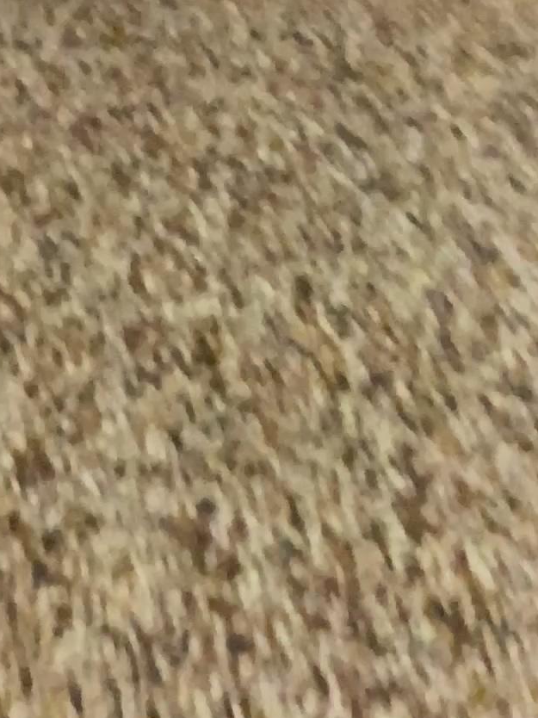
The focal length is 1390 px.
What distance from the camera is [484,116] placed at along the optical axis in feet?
5.88

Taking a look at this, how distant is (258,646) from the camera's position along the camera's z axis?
1322 mm

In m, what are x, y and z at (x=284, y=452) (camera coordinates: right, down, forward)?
(0.02, 0.10, 1.47)

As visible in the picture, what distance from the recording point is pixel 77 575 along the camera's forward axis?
1.40 meters

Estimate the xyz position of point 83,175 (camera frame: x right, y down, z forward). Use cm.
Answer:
(-25, -24, 183)

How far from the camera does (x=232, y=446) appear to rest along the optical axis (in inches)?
58.6

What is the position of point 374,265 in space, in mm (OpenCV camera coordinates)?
(125, -111, 1642)

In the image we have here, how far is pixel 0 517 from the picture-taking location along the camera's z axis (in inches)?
57.8

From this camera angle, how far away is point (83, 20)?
6.82 ft

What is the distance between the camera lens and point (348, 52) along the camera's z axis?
193 centimetres

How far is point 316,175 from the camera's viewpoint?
177 cm

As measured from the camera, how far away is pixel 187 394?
1.55m
